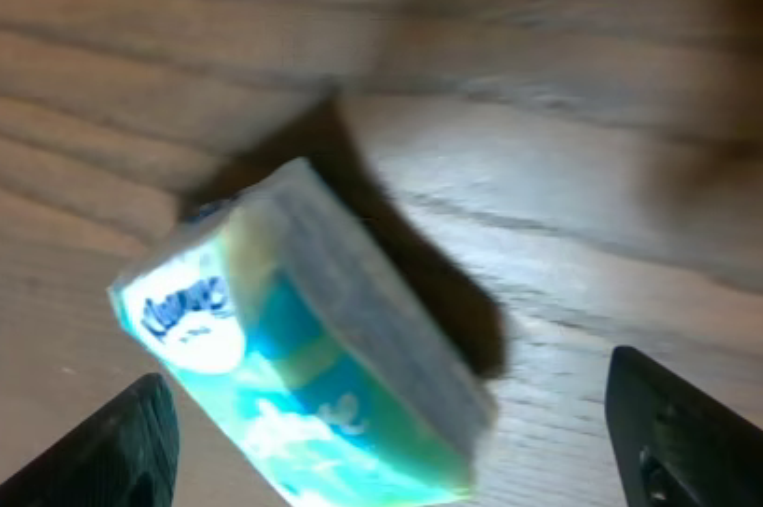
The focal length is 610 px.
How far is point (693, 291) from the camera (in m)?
0.113
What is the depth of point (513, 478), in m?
0.152
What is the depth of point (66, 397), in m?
0.204
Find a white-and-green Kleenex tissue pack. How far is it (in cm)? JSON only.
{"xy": [269, 304], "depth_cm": 10.8}
